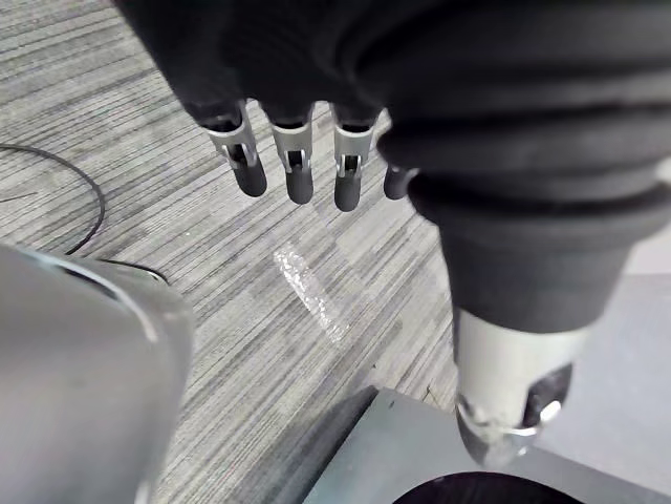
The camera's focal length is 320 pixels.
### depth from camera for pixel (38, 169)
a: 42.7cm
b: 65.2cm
a

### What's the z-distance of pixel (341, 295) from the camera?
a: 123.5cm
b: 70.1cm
b

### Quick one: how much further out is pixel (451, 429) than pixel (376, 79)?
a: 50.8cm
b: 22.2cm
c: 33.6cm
a

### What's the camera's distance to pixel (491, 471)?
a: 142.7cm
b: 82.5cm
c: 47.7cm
c

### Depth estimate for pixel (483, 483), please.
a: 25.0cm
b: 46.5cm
b

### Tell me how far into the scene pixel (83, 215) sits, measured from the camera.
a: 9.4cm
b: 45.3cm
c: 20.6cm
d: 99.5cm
b

